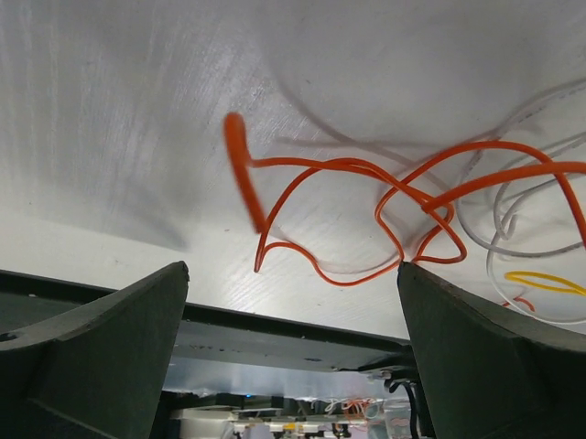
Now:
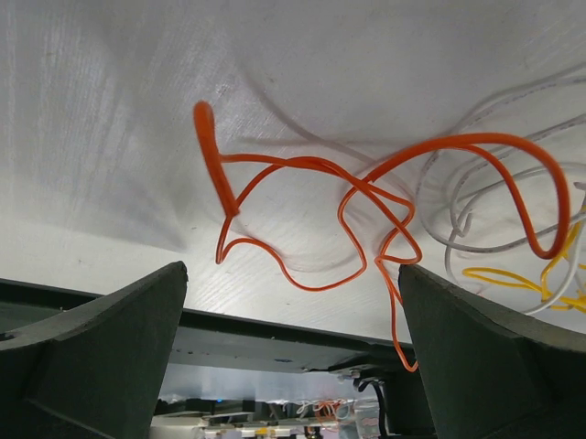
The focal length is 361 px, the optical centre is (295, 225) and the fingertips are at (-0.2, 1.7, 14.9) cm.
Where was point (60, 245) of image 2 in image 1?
[97, 246]
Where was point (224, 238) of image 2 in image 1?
[262, 248]
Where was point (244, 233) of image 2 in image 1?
[278, 236]
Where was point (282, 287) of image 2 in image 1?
[314, 288]
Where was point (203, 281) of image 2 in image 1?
[235, 281]
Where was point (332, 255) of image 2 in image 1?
[367, 256]
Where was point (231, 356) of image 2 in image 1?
[261, 354]
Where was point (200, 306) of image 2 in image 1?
[232, 306]
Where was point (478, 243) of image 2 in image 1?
[522, 246]
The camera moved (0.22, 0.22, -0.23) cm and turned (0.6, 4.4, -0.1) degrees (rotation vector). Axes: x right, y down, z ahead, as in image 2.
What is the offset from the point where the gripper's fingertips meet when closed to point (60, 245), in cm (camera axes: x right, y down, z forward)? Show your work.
Same point in image 1: (97, 246)
Lens distortion: small
With the camera's turn undone = (97, 246) rotated by (-0.6, -4.4, 0.1) degrees = (59, 250)
Disparity in y = 250 - 245 = 5 px, too small to triangulate
Depth by eye ≈ 15.2 cm
Right of the camera = (x - centre x) × depth / focal length = (60 - 295) × 15.2 / 361 = -9.9 cm
Down from the camera = (y - centre y) × depth / focal length = (245 - 225) × 15.2 / 361 = 0.8 cm
From the fingertips = (right, down, depth) - fingertips = (-9.9, 0.8, 15.2) - (-0.2, 1.7, 14.9) = (-9.7, -0.9, 0.3) cm
Between the fingers? no
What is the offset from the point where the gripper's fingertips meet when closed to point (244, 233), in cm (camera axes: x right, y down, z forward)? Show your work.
Same point in image 1: (278, 236)
Lens distortion: small
With the camera's turn undone = (278, 236) rotated by (-0.6, -4.4, 0.1) degrees = (250, 240)
Disparity in y = 240 - 233 = 7 px, too small to triangulate
Depth by eye ≈ 14.2 cm
Right of the camera = (x - centre x) × depth / focal length = (244 - 295) × 14.2 / 361 = -2.0 cm
Down from the camera = (y - centre y) × depth / focal length = (233 - 225) × 14.2 / 361 = 0.3 cm
From the fingertips = (right, down, depth) - fingertips = (-2.0, 0.3, 14.2) - (-0.2, 1.7, 14.9) = (-1.8, -1.4, -0.7) cm
Between the fingers? maybe
